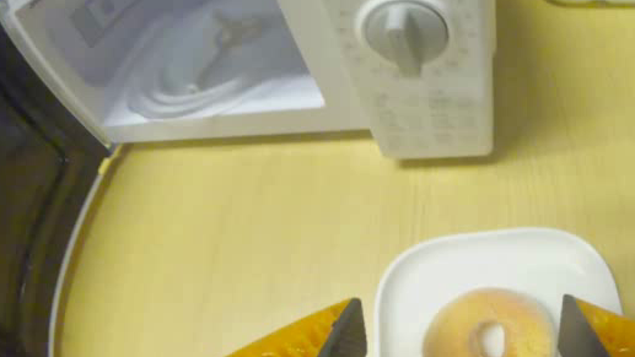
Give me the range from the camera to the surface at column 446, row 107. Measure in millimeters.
218 mm.

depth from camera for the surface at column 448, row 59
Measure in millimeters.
185 mm.

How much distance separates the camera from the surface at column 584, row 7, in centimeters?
30.6 cm.

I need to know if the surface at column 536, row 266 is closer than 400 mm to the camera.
Yes.

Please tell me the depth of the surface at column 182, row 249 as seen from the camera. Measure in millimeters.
326 mm.

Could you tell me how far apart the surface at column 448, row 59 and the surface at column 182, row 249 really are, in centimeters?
27.3 cm.

